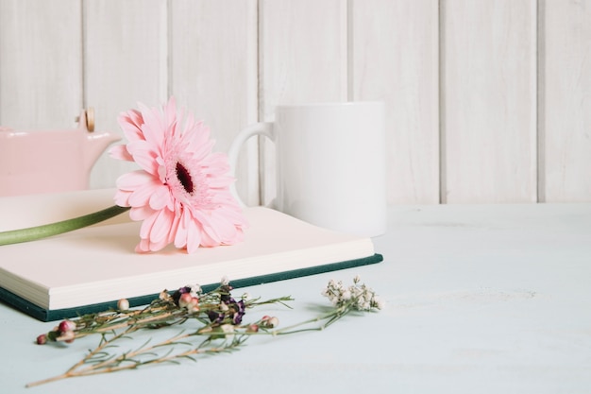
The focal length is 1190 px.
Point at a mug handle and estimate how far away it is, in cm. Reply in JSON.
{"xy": [238, 145], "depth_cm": 96.5}
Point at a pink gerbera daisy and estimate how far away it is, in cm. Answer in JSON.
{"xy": [177, 181], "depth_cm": 77.5}
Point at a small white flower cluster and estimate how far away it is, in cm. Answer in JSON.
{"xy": [353, 296], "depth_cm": 67.3}
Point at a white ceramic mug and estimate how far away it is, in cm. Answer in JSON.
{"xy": [329, 164], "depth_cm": 90.7}
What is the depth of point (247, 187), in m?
1.148
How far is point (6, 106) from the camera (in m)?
1.103
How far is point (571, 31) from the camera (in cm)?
113.9
